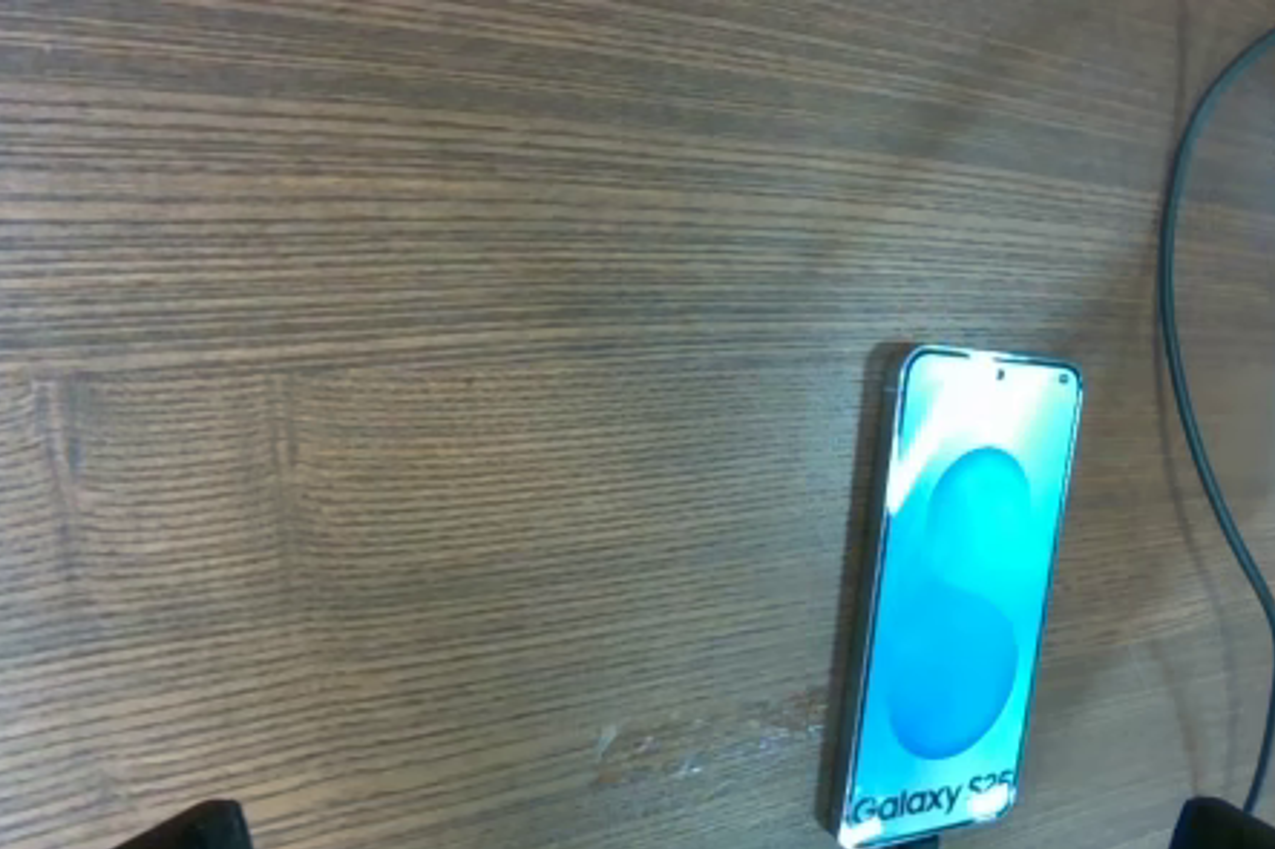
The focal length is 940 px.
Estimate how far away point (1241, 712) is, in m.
0.379
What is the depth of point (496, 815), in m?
0.221
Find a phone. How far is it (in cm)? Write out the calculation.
Pixel: (979, 441)
Edges: (921, 837), (991, 353)
Apparent size = √((991 - 921)² + (837 - 353)²) = 489 px
Real size ≈ 14.5 cm
Depth = focal length · real size / apparent size = 940 · 14.5 / 489 = 27.9 cm
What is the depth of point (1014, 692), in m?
0.291
